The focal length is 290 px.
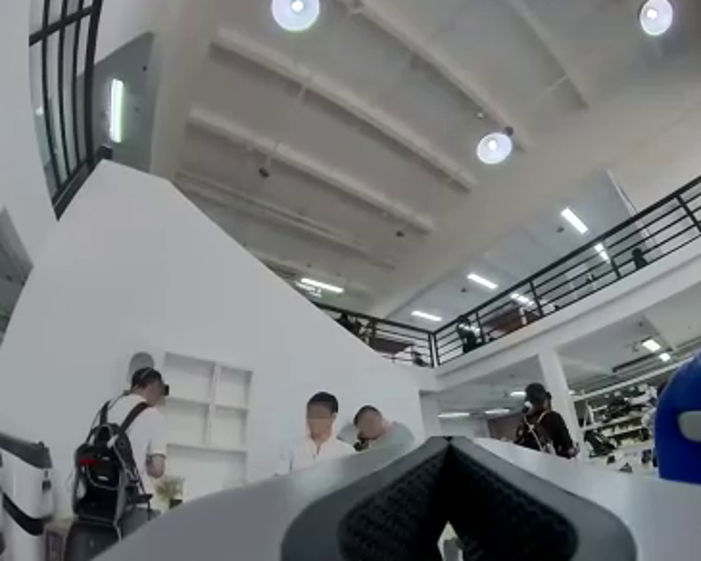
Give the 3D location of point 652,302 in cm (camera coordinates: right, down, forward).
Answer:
(333.9, 22.3, 212.1)

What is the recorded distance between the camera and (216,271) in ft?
8.40

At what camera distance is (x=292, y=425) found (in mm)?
2315

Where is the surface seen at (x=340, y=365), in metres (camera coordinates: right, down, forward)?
(-0.112, 0.818, 2.788)

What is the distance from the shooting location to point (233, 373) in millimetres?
2269

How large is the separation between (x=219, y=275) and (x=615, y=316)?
4.27m

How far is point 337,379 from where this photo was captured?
270.7cm

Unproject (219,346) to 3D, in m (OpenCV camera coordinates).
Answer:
(-1.043, 0.504, 2.306)

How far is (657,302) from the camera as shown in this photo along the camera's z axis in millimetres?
2058

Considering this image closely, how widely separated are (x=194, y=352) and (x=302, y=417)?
39.06 inches

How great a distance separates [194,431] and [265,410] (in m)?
0.56

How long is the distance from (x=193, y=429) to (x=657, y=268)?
4.72 meters

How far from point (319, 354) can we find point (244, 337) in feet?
2.25

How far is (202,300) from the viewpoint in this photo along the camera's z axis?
2.39m

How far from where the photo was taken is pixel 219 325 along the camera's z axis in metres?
2.38

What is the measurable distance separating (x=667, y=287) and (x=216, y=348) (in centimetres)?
454.8

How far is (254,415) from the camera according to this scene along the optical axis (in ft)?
7.21

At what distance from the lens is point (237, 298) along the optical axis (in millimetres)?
2552
